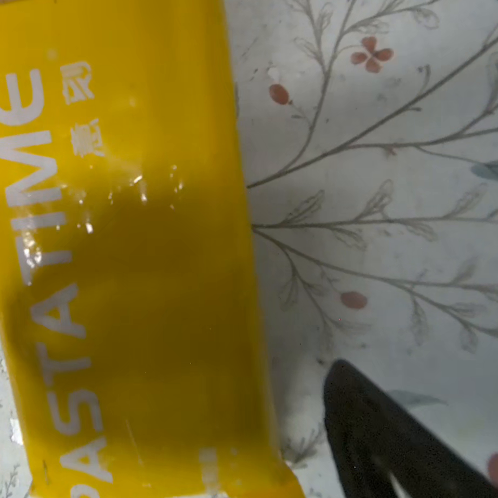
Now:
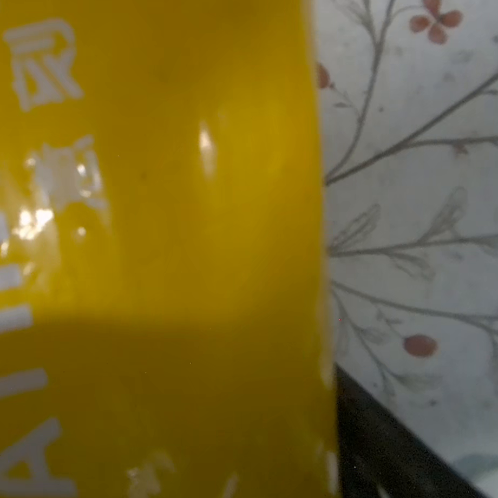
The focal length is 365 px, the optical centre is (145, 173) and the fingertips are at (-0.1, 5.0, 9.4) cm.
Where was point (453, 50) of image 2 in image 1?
[385, 77]
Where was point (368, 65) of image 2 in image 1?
[318, 88]
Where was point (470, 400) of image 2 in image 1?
[394, 346]
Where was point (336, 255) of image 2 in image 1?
[289, 227]
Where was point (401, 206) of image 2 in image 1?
[342, 192]
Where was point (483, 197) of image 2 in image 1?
[407, 188]
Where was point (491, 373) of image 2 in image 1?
[412, 327]
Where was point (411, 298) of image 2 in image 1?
[348, 263]
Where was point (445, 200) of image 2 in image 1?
[376, 189]
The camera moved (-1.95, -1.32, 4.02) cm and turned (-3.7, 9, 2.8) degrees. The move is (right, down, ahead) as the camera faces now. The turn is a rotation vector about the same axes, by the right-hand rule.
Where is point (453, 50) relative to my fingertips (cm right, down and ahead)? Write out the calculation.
Match in image 1: (385, 77)
Lens distortion: small
Corrected for the turn = (385, 77) rotated by (3.7, -9, -2.8) degrees = (309, 51)
Disparity in x = 309 - 453 = -144 px
Pixels from centre = 309 - 145 = 164 px
Depth = (focal length × move right - pixels from centre × move ahead) / disparity = (365 × (-1.95) - 164 × 4.02) / (-144) = (-711.75 - 659.28) / (-144) = -1371.03 / (-144) = 9.5 cm
Right of the camera ≈ 8.1 cm
Down from the camera ≈ -3.0 cm
From the fingertips = (right, down, depth) - fingertips = (8.1, -3.0, 9.5) - (-0.1, 5.0, 9.4) = (8.2, -8.0, 0.1) cm
Would the fingertips close on that exact spot? no
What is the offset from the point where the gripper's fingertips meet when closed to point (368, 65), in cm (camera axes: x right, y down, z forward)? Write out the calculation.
Match in image 1: (318, 88)
Lens distortion: small
Corrected for the turn = (318, 88) rotated by (3.7, -9, -2.8) degrees = (250, 62)
Disparity in x = 250 - 368 = -118 px
Pixels from centre = 250 - 145 = 105 px
Depth = (focal length × move right - pixels from centre × move ahead) / disparity = (365 × (-1.95) - 105 × 4.02) / (-118) = (-711.75 - 422.1) / (-118) = -1133.85 / (-118) = 9.6 cm
Right of the camera = (x - centre x) × depth / focal length = (368 - 145) × 9.6 / 365 = 5.9 cm
Down from the camera = (y - centre y) × depth / focal length = (65 - 173) × 9.6 / 365 = -2.8 cm
From the fingertips = (right, down, depth) - fingertips = (5.9, -2.8, 9.6) - (-0.1, 5.0, 9.4) = (6.0, -7.8, 0.2) cm
Would the fingertips close on that exact spot? no
